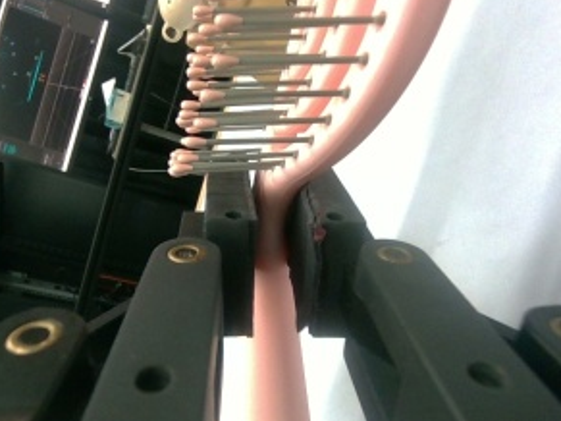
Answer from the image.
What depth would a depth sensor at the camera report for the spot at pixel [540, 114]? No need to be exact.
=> 12 centimetres
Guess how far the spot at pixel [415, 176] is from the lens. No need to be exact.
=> 16 centimetres
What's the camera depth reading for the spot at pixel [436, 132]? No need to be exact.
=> 16 centimetres
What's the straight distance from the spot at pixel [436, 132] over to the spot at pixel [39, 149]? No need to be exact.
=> 162 centimetres
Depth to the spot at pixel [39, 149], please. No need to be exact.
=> 146 centimetres
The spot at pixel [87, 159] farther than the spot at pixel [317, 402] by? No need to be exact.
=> 138 centimetres
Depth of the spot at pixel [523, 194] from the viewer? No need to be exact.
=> 12 centimetres
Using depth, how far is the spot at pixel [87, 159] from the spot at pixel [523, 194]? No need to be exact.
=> 166 centimetres
